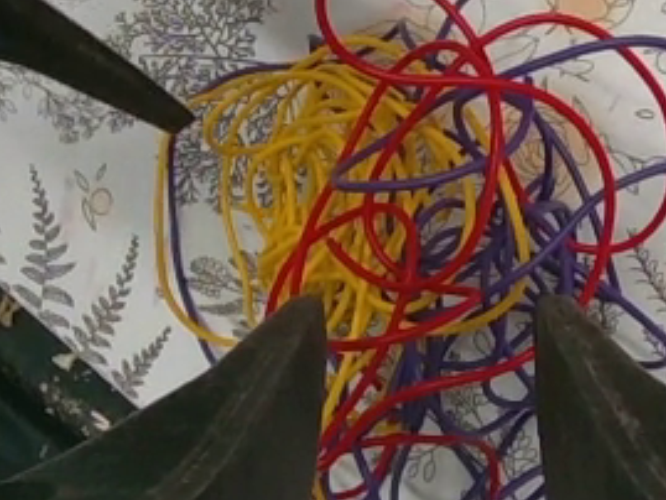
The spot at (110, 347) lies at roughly 277 millimetres from the camera.
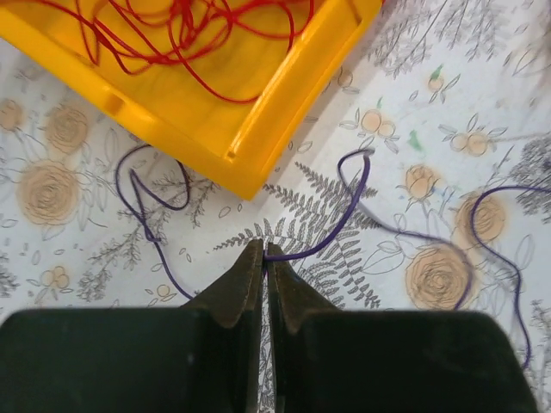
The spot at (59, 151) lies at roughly 204 millimetres from the camera.
